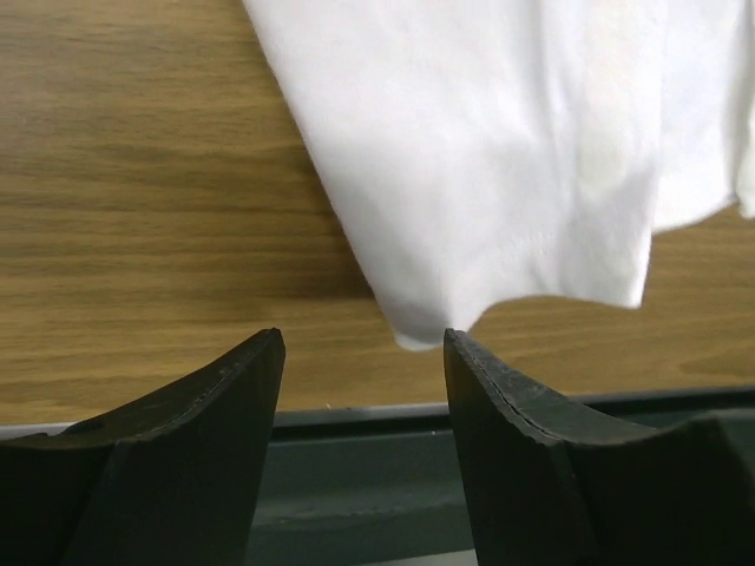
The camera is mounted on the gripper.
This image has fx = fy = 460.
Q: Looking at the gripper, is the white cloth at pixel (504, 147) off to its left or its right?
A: Right
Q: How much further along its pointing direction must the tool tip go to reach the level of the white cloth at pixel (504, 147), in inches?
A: 1.2 in
